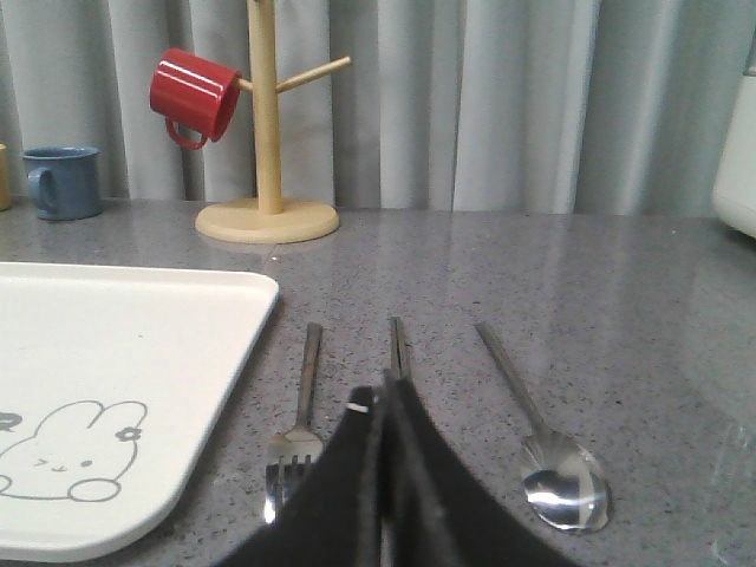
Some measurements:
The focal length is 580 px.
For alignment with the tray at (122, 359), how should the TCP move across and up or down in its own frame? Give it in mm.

left: 151 mm, down: 98 mm

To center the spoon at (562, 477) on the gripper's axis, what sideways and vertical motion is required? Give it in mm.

right: 78 mm, down: 104 mm

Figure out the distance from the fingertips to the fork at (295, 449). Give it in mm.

162 mm

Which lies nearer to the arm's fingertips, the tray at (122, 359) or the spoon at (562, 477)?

the spoon

